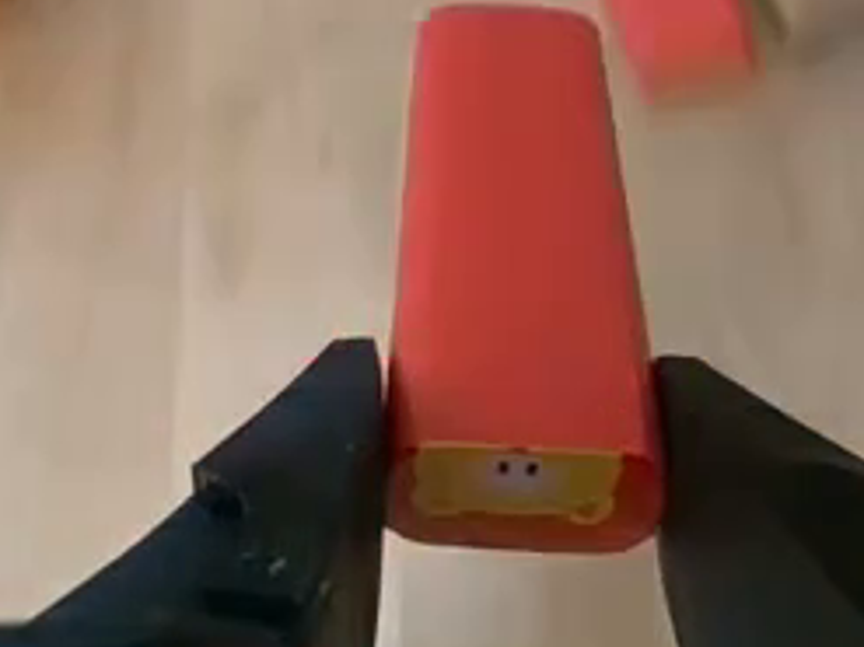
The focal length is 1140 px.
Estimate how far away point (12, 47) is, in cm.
27.1
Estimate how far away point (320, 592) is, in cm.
6.3
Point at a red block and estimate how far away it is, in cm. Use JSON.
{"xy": [519, 257], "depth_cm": 11.6}
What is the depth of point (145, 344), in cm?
24.1
